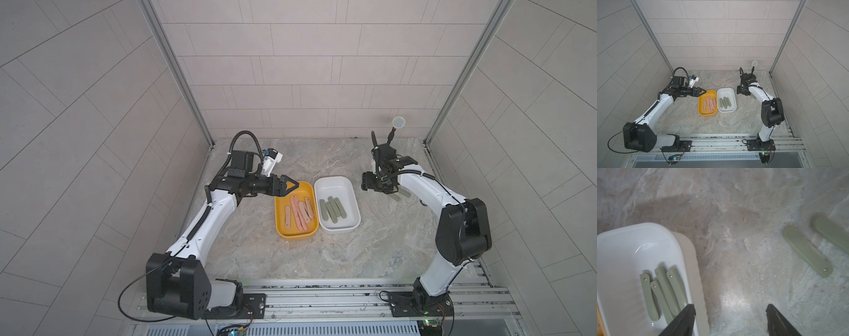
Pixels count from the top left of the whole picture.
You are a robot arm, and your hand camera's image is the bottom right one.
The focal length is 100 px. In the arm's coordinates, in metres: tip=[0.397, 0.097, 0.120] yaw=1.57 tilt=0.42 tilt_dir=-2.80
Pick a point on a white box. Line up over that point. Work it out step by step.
White box: at (626, 241)
Going straight down, the gripper lands at: (738, 273)
Error right in the picture ≈ -0.202 m
Error up in the picture ≈ 0.056 m
Picture right, in the arm's axes = (cos(yaw), sin(yaw)) = (cos(1.57), sin(1.57)) = (0.001, 1.000)
Picture up, in the arm's axes = (-sin(yaw), cos(yaw)) = (-1.000, 0.001)
Move = error right × picture right + error up × picture up = -0.202 × (0.001, 1.000) + 0.056 × (-1.000, 0.001) = (-0.056, -0.202) m
New position = tip + move = (0.397, 0.097) + (-0.056, -0.202) = (0.341, -0.105) m
Length of the move = √((-0.056)² + (-0.202)²) = 0.210 m
Already lined up (within 0.02 m)? 0.210 ≥ 0.02, so no
